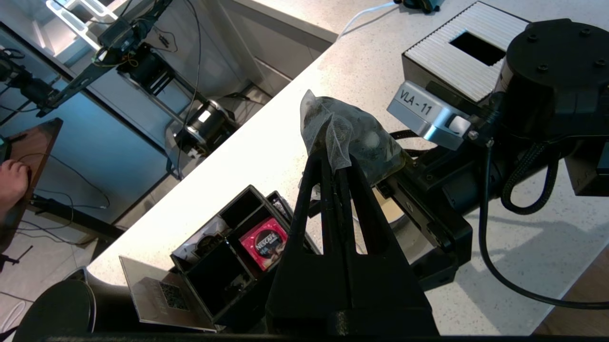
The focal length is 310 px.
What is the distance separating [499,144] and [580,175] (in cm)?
6.5

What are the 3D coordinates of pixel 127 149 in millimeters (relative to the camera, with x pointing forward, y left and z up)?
(1815, 1051, 152)

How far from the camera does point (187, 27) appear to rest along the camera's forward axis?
1.459 metres

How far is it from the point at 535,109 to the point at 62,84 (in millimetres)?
1835

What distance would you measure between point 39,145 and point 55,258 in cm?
122.3

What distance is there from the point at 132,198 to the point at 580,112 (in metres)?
2.226

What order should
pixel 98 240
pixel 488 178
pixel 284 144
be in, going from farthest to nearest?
pixel 98 240 → pixel 284 144 → pixel 488 178

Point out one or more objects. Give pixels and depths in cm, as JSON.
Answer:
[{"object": "grey-green tea bag", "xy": [349, 135], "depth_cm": 12.0}]

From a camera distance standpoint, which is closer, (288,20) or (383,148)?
(383,148)

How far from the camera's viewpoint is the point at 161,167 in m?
2.005

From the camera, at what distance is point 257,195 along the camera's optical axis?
485 millimetres

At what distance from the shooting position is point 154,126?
1.850 m

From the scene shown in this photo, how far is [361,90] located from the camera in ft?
2.074

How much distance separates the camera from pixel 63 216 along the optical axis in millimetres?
1353

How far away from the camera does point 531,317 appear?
1.221 feet

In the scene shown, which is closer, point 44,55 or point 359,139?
point 359,139

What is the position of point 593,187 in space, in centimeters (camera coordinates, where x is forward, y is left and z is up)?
(23.4, -21.5, -0.9)

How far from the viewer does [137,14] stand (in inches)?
50.44
